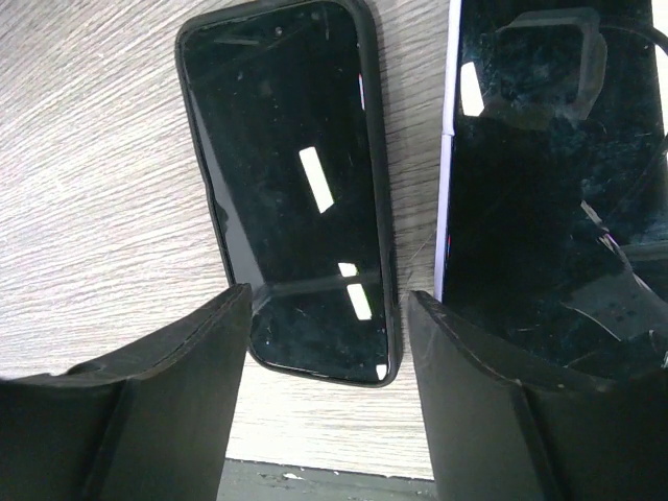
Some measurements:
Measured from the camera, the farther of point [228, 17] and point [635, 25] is point [228, 17].
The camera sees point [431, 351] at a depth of 4.5 inches.
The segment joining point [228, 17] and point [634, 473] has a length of 6.1 inches.
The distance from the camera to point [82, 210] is 8.7 inches.
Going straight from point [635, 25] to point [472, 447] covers 4.1 inches.
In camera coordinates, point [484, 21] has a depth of 4.3 inches.
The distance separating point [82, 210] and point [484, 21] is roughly 8.4 inches.
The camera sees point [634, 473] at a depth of 1.7 inches.
